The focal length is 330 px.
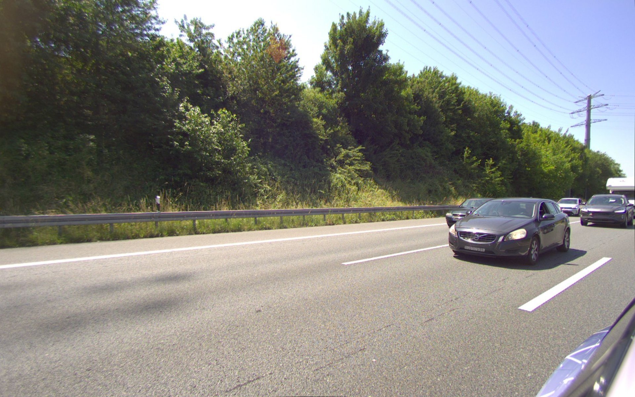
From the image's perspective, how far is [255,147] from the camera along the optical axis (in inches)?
906

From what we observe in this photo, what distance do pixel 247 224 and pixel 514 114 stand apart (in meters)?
49.9

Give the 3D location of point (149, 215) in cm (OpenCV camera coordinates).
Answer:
(-567, 69, 1135)

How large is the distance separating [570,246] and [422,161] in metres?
24.9

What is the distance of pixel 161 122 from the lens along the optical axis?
15.8 m

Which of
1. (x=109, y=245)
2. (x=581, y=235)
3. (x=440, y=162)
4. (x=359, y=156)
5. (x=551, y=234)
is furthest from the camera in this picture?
(x=440, y=162)

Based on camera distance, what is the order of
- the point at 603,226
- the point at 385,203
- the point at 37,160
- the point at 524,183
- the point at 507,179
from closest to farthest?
the point at 37,160, the point at 603,226, the point at 385,203, the point at 507,179, the point at 524,183

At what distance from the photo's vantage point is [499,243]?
7404 millimetres

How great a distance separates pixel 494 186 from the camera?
3913cm

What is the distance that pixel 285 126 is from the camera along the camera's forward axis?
24019 mm

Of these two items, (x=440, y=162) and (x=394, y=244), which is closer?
(x=394, y=244)

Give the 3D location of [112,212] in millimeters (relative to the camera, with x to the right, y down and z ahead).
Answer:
(-7799, 677, 12764)

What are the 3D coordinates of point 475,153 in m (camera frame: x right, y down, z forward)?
(20.40, -5.05, 41.40)

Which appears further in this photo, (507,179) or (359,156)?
(507,179)

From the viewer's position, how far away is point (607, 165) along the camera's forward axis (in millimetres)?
71829

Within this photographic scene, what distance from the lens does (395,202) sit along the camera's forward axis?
23346mm

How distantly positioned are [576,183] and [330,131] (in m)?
51.1

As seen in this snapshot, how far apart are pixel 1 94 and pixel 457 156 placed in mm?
41579

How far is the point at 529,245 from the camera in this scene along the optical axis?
696 cm

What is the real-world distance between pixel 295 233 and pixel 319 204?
21.1 ft

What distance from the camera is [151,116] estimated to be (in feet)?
59.5

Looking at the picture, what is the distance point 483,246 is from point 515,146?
45304 mm
